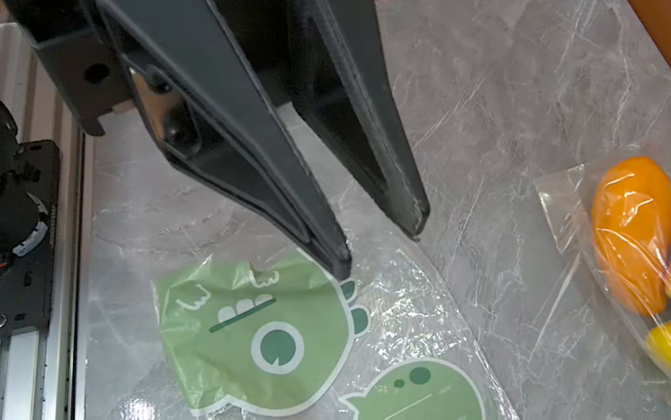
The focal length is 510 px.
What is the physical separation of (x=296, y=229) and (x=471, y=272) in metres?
0.382

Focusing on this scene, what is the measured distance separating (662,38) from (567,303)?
1.417 ft

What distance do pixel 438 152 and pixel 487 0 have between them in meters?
0.269

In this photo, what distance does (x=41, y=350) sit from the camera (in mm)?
489

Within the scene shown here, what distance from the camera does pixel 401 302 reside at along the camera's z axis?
0.477m

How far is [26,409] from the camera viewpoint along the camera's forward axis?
45.6cm

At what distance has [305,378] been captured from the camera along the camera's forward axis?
1.462 feet

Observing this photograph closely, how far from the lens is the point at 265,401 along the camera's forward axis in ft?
1.429

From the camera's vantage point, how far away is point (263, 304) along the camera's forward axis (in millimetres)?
485

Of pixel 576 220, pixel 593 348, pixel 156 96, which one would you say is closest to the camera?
pixel 156 96

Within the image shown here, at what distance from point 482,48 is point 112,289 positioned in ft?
1.631

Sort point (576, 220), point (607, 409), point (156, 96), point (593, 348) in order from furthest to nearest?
point (576, 220) > point (593, 348) > point (607, 409) > point (156, 96)

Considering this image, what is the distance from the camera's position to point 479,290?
1.564 ft

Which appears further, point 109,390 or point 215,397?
point 109,390

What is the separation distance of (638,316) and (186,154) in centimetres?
41.1

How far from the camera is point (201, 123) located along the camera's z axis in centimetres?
16.5

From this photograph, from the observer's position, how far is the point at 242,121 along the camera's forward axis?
129 millimetres

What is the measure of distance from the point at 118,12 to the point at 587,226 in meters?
0.466

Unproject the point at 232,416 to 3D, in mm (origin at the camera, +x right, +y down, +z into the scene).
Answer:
(-82, 162, 432)

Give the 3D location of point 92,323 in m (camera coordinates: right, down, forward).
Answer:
(-0.208, 0.098, 0.492)

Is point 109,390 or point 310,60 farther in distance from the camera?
point 109,390

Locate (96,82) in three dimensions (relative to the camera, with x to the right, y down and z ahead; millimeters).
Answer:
(-62, -31, 158)

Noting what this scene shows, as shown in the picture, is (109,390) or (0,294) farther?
(0,294)
